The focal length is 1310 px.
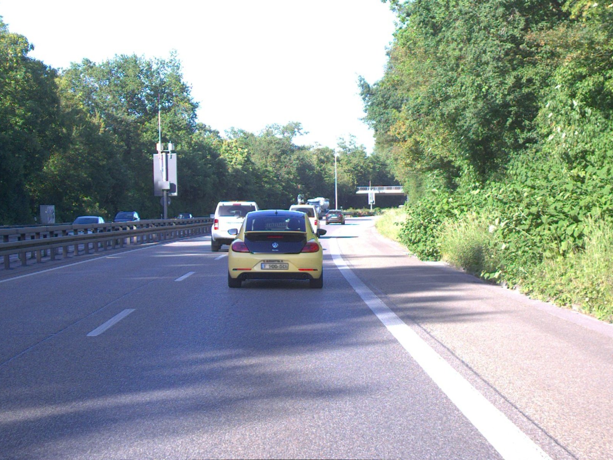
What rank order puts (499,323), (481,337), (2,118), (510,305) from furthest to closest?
(2,118) > (510,305) > (499,323) > (481,337)

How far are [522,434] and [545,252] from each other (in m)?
15.8

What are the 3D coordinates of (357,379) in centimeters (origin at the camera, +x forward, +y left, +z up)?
(1160, -45, -131)

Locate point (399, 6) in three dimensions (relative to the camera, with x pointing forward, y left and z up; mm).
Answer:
(54203, -3811, 9158)

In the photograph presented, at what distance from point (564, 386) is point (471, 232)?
25478 millimetres

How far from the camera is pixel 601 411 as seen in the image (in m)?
10.1

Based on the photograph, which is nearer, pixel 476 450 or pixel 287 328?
pixel 476 450

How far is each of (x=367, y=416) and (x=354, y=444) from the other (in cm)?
115

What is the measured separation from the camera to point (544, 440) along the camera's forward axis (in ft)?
28.7

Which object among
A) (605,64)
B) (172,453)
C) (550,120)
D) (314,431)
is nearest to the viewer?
(172,453)

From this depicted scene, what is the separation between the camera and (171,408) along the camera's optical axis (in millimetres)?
9858

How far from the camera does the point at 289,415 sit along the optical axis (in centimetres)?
965

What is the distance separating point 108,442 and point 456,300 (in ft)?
43.8

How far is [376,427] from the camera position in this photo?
9079 millimetres

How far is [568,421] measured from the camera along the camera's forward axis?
9576 mm

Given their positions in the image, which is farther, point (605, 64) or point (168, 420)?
point (605, 64)

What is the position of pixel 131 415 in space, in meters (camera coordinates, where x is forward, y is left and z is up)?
(9.50, 1.27, -1.34)

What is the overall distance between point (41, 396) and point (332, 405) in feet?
7.55

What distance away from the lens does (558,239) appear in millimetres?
23250

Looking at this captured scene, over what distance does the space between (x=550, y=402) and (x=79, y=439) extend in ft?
12.8

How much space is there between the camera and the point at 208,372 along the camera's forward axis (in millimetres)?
12017

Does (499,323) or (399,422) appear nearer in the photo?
(399,422)

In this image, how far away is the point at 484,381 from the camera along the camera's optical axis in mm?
11654
